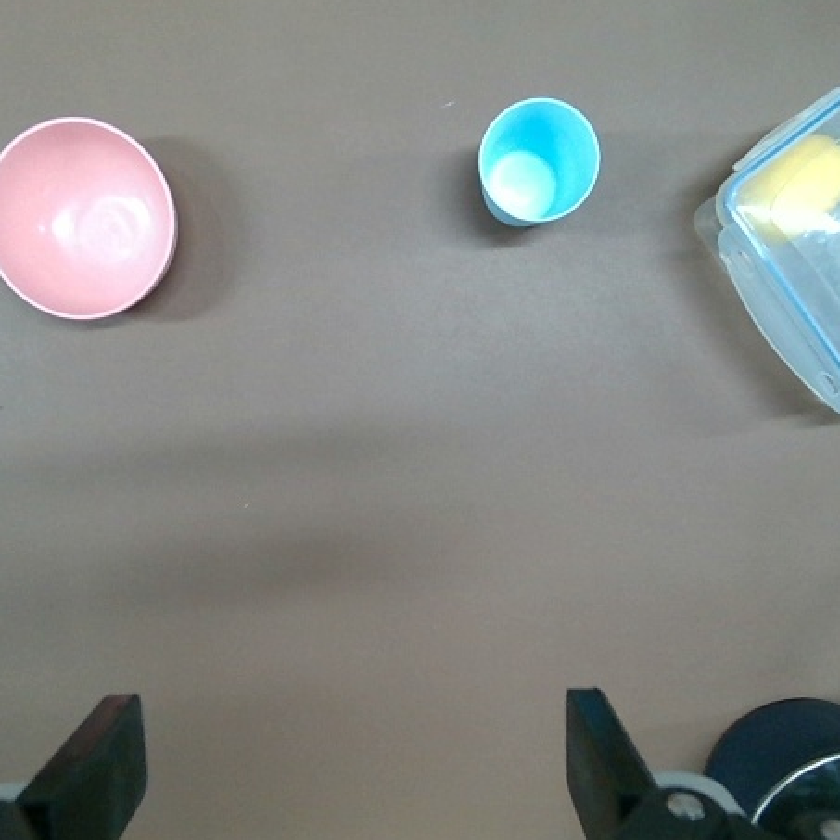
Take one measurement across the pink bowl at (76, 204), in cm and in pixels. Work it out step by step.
Real size ≈ 13.5 cm
Edges: (78, 117), (78, 318)
Size in pixels = 318 - 117 = 201 px
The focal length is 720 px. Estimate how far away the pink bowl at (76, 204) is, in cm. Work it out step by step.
Depth = focal length × real size / size in pixels = 720 × 13.5 / 201 = 48.4 cm
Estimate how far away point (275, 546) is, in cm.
56.6
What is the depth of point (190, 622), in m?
0.575
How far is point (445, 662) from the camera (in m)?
0.576
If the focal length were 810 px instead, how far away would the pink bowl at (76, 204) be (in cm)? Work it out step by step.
Depth = focal length × real size / size in pixels = 810 × 13.5 / 201 = 54.4 cm
